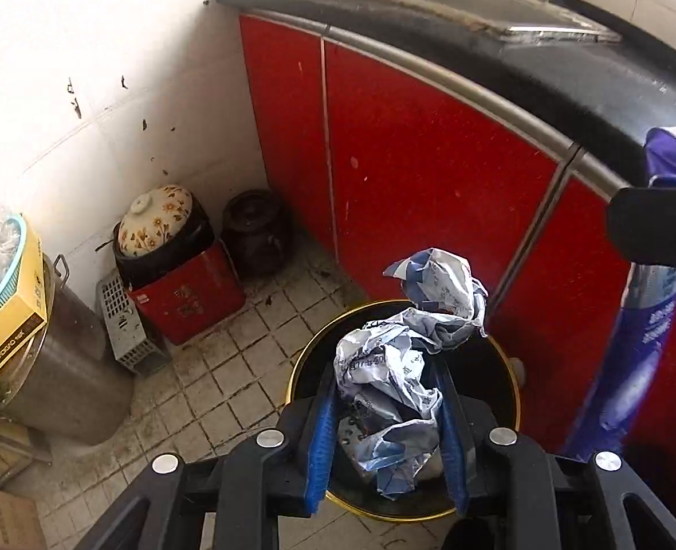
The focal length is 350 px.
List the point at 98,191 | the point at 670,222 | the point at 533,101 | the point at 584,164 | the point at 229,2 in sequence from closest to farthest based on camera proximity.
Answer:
the point at 670,222 < the point at 533,101 < the point at 584,164 < the point at 229,2 < the point at 98,191

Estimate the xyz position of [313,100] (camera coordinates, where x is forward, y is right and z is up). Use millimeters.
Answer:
(572, -51, 309)

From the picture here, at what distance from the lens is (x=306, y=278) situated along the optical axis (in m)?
1.05

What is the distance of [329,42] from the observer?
1.421 ft

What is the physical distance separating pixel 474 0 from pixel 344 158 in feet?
1.12

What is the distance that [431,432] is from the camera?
0.298 ft

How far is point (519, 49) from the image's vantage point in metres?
0.23

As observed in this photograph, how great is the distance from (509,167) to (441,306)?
0.25 m

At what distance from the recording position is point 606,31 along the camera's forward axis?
0.35 m

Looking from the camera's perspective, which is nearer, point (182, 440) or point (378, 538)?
point (378, 538)

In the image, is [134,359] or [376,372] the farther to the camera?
[134,359]

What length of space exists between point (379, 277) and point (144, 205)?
1.922ft

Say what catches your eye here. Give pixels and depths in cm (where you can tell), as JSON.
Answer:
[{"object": "dark jar", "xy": [255, 228], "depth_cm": 90.4}, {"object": "steel drum", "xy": [66, 365]}, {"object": "tiled floor", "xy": [221, 371], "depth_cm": 89.5}, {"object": "yellow carton", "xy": [8, 326]}, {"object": "flowered lid", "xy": [154, 211], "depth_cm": 75.0}, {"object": "round black trash bin", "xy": [495, 371], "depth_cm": 36.3}]

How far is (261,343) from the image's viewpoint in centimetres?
93.7

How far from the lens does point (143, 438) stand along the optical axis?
2.569 ft

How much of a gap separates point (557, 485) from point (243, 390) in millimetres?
895

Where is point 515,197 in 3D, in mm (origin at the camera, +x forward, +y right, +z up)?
(317, 177, 81)

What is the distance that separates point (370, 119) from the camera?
46.2cm
